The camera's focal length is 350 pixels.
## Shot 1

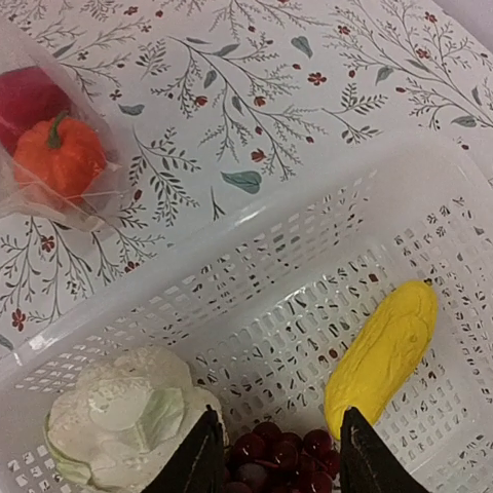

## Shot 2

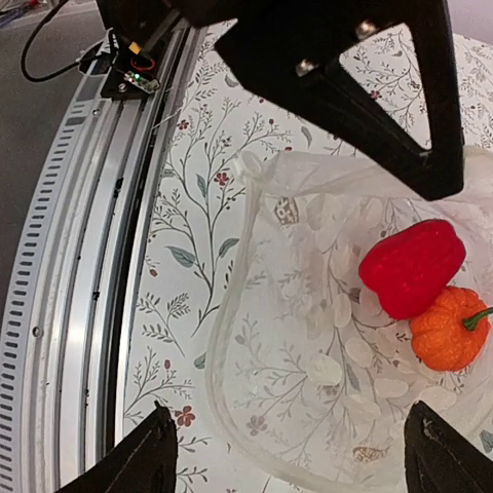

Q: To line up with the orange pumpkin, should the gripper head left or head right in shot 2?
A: right
